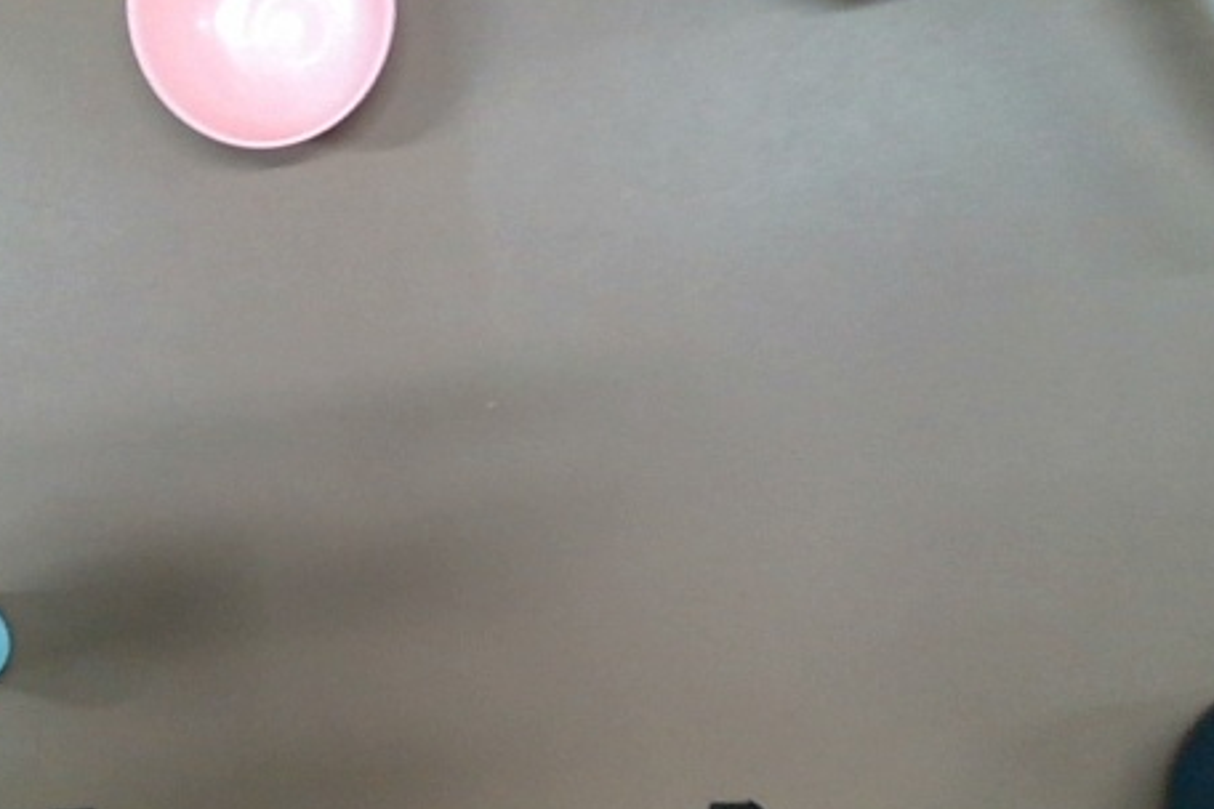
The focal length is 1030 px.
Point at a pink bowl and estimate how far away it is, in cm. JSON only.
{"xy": [264, 1], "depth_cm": 54.2}
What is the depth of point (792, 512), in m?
0.568
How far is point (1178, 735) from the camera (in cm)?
56.8
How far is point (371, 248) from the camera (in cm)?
56.7
